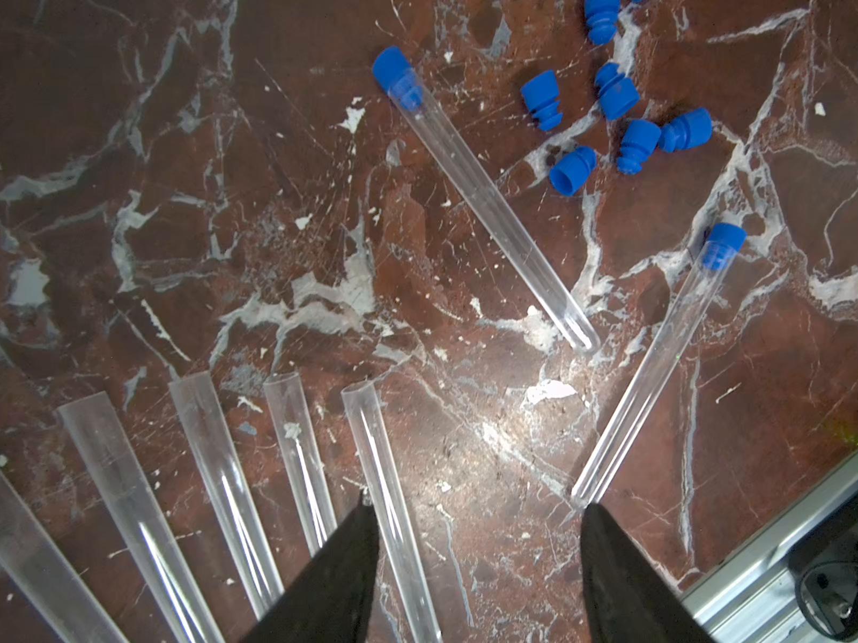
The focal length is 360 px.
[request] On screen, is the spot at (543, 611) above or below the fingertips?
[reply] below
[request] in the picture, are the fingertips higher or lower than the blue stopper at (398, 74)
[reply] lower
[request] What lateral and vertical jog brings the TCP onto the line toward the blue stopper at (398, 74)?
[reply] 3 cm left, 11 cm up
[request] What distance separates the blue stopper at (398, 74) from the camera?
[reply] around 15 cm
